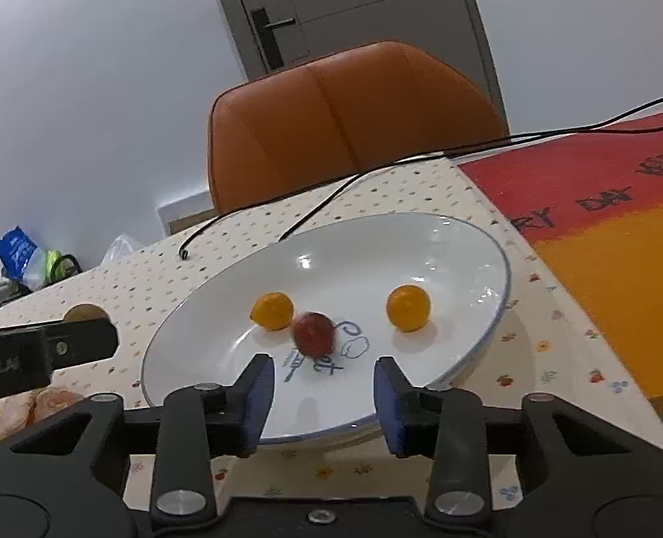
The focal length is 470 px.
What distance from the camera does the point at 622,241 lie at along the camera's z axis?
0.276 m

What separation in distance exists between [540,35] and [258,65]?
971 millimetres

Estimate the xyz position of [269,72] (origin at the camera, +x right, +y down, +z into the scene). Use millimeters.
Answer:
(-221, -706, 1593)

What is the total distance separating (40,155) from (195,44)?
82.1cm

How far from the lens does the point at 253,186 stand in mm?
640

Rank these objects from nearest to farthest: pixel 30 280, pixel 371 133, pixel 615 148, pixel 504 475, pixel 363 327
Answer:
pixel 504 475 < pixel 363 327 < pixel 615 148 < pixel 371 133 < pixel 30 280

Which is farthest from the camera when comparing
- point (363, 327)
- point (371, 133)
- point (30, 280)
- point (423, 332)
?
point (30, 280)

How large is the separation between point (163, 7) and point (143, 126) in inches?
18.30

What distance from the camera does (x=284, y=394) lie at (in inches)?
9.68

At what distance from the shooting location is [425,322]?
25.6 cm

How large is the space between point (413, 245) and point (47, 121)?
188.9cm

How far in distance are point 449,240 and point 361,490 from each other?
16.0cm

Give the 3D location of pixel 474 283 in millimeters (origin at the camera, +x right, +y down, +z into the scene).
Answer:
(75, 8, 244)

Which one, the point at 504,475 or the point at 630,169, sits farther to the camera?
the point at 630,169

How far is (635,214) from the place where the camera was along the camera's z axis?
29.9cm

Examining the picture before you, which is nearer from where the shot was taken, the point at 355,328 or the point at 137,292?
the point at 355,328

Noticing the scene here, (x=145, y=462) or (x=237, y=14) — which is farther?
(x=237, y=14)

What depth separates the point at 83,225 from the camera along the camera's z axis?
71.65 inches

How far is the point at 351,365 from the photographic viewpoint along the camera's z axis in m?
0.250

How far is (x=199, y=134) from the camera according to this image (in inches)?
66.23

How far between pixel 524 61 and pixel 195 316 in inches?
55.45

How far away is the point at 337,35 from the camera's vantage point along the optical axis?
154.0 centimetres

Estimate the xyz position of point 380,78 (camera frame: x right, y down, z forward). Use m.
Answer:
(0.081, -0.307, 0.725)
